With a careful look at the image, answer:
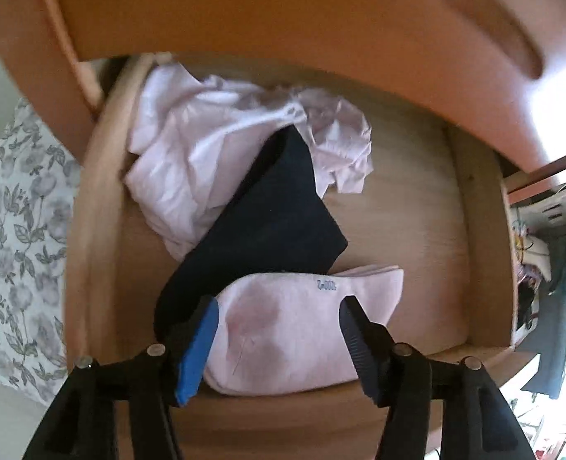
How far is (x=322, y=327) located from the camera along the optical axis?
0.146 meters

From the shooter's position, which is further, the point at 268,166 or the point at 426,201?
the point at 426,201

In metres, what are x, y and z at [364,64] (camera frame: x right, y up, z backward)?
(0.039, 0.078, -0.096)

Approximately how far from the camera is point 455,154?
0.258 meters

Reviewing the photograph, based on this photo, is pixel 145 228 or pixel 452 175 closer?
pixel 145 228

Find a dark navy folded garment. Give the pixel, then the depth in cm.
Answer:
(273, 224), 15.0 cm

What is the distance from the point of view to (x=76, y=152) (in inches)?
5.50

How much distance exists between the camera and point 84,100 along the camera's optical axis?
9.6 cm

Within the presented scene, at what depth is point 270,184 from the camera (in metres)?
0.145

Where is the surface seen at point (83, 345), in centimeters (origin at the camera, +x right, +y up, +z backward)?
(-9.5, -5.5, -8.3)

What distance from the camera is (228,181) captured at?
0.150 m

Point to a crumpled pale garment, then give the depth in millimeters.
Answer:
(216, 138), 140 millimeters

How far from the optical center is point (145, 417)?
1.74 inches

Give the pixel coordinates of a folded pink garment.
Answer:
(302,324)

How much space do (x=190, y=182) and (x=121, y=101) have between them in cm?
7.0

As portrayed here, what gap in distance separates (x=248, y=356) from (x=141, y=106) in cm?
17.0

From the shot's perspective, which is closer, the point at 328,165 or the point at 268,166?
the point at 268,166

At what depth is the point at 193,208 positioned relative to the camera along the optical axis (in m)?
0.140

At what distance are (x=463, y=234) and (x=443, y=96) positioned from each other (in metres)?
0.197
